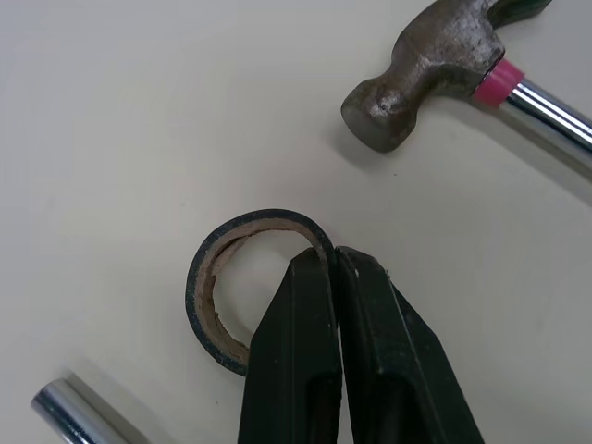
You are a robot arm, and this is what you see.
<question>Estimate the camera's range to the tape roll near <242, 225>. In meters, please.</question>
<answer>0.10 metres</answer>
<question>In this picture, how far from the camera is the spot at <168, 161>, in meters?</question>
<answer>0.11 metres</answer>
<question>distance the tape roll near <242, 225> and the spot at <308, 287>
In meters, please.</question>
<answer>0.03 metres</answer>
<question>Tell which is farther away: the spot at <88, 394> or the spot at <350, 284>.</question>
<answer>The spot at <88, 394></answer>
